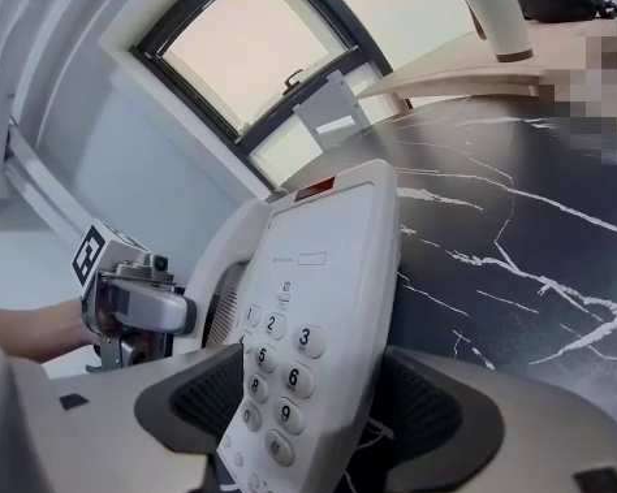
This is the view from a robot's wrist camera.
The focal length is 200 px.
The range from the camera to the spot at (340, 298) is 3.3 inches.
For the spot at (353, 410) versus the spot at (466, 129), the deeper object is the spot at (466, 129).
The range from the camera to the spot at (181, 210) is 34.4 inches.
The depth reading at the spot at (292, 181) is 19.6 inches.
